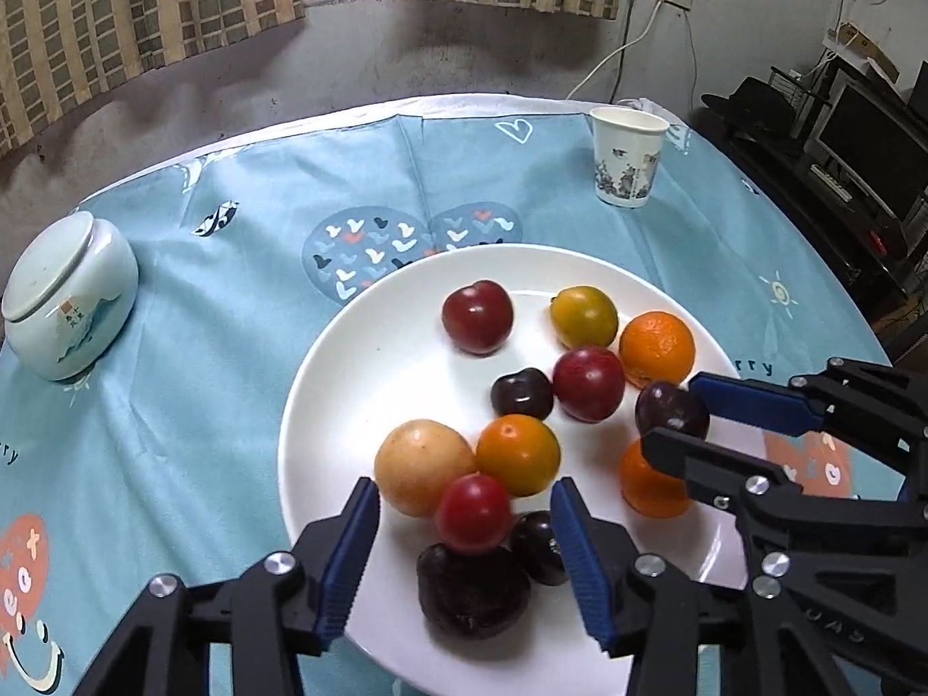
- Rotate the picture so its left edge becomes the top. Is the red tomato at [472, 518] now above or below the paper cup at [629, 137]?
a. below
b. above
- b
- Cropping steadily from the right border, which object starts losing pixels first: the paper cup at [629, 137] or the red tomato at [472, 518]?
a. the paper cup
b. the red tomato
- a
